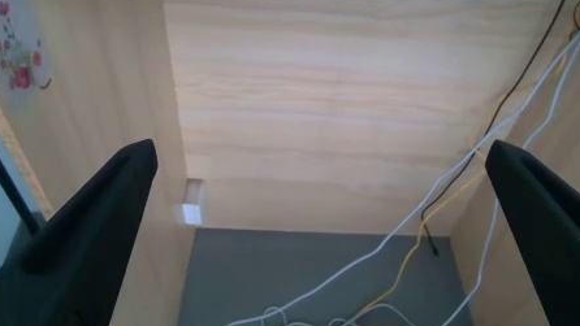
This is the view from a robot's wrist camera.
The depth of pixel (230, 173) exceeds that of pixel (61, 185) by 636 mm.
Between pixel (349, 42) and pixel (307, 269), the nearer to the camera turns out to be pixel (349, 42).
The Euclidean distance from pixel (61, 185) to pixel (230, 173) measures 640 mm.
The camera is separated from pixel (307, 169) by 1032 mm.
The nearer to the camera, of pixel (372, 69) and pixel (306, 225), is pixel (372, 69).
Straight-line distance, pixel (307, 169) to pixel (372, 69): 293 mm.
